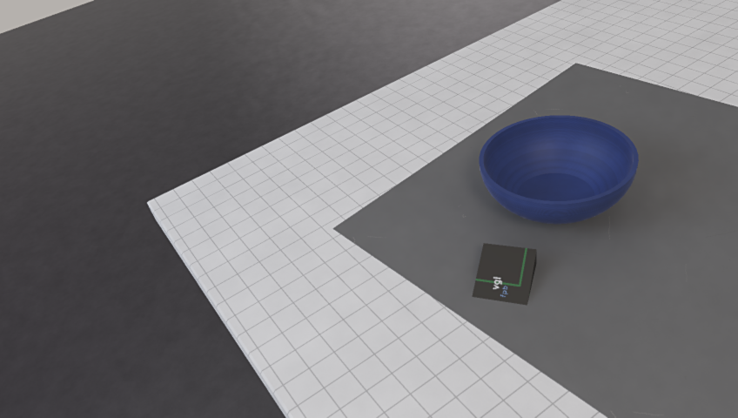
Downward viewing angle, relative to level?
38 degrees
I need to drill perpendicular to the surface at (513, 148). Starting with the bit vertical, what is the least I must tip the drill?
62 degrees
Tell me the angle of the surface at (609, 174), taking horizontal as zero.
46 degrees
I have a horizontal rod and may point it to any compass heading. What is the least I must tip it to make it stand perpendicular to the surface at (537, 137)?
23 degrees
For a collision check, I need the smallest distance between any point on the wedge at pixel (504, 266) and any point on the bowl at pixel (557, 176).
2.8 cm
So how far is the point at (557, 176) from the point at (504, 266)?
14.1 cm
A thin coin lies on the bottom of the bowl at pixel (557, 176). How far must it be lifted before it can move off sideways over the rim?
4.7 cm
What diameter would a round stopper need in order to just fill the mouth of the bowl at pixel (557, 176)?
13.0 cm
